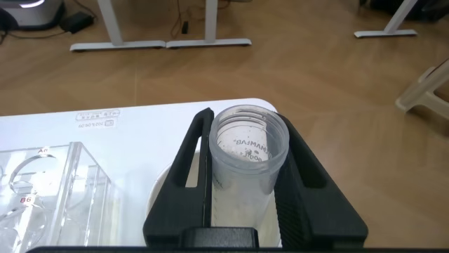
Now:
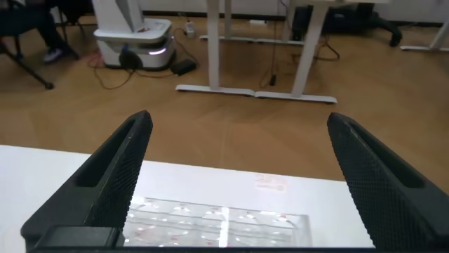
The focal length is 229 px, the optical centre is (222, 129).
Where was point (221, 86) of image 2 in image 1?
[126, 41]
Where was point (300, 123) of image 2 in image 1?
[216, 69]
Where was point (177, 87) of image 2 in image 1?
[71, 47]
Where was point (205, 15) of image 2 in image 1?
out of view
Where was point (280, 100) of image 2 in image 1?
[194, 48]
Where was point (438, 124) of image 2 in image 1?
[339, 53]
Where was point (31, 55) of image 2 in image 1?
out of view
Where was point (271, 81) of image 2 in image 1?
[183, 28]
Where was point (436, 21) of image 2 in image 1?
out of view
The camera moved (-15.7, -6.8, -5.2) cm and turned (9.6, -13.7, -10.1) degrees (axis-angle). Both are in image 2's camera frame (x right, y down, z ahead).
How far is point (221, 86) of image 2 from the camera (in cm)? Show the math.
Match in image 1: (126, 41)
Lens distortion: small
With the camera's turn undone = (126, 41) rotated by (-9.6, 13.7, 10.1) degrees = (200, 77)
Shift in x = 200 − 221 = -21 px
Pixels from centre = 200 − 222 = -22 px
Depth = (focal length × move right − pixels from centre × move ahead) ÷ shift = (229 × (-15.7) − (-22) × (-5.2)) ÷ (-21) = (-3595.3 − 114.4) ÷ (-21) = -3709.7 ÷ (-21) = 176.7 cm
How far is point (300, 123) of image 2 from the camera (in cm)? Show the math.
Match in image 1: (216, 69)
Lens distortion: small
With the camera's turn undone = (216, 69) rotated by (-9.6, 13.7, 10.1) degrees = (278, 112)
Shift in x = 278 − 300 = -22 px
Pixels from centre = 278 − 222 = 56 px
Depth = (focal length × move right − pixels from centre × move ahead) ÷ shift = (229 × (-15.7) − 56 × (-5.2)) ÷ (-22) = (-3595.3 − (-291.2)) ÷ (-22) = -3304.1 ÷ (-22) = 150.2 cm
